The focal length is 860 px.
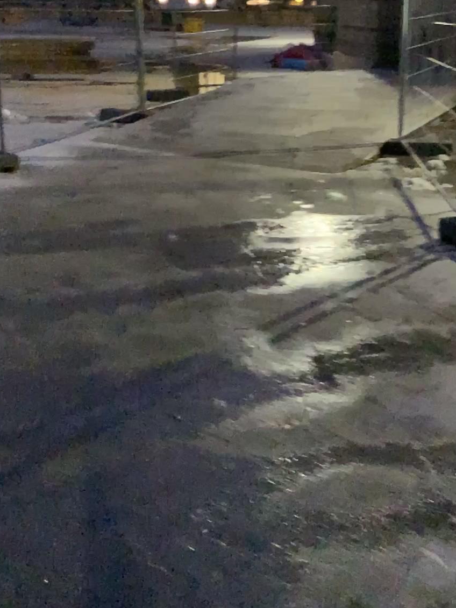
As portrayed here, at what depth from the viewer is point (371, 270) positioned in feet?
15.6

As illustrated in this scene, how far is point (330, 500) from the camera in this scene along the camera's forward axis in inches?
105

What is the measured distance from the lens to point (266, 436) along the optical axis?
3.05 meters

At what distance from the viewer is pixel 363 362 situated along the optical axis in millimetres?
3629

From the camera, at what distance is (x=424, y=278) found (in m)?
4.62

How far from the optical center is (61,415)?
3.18 meters

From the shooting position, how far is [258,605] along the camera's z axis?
2221 millimetres

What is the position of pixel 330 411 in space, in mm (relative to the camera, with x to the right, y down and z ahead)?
(385, 399, 3225)

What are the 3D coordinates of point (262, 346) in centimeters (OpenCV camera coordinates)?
(15, 19, 380)

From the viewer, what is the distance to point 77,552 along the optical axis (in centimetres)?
242

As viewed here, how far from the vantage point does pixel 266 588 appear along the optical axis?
2.28 m

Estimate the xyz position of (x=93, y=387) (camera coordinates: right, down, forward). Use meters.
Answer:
(-0.52, 0.32, 3.40)
